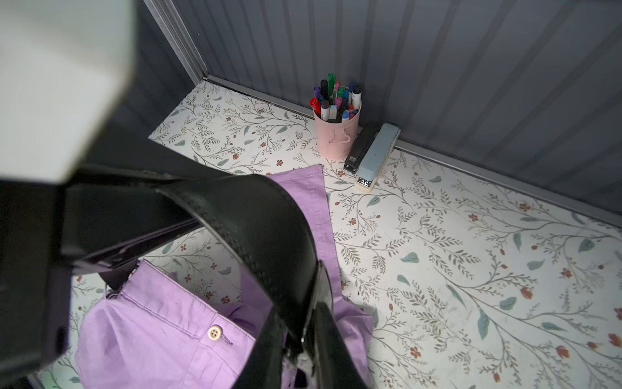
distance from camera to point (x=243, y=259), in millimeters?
77 mm
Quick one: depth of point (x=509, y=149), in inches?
16.0 in
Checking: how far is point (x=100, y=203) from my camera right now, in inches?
2.8 in
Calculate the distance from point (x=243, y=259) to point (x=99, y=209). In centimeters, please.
4.9 cm
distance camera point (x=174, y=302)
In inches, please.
9.7 in
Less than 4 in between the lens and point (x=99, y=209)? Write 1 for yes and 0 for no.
1
